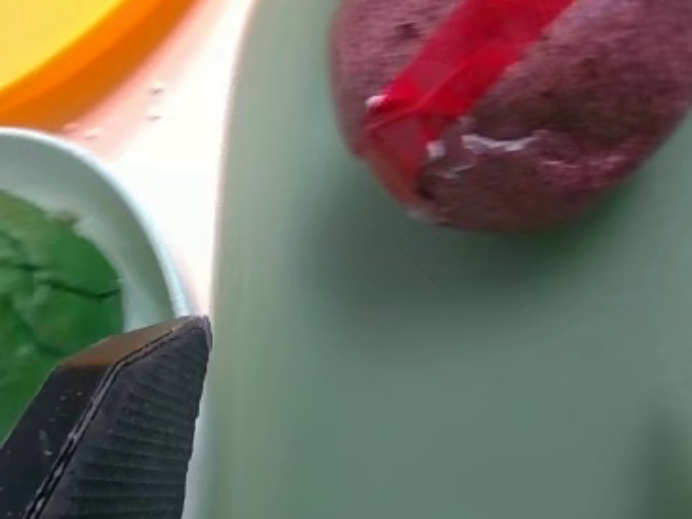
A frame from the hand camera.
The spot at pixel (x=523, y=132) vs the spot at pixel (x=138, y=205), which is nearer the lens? The spot at pixel (x=523, y=132).
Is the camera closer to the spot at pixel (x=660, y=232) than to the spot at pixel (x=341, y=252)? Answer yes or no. Yes.
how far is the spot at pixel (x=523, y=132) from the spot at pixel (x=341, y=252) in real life Approximately 6.0 centimeters.
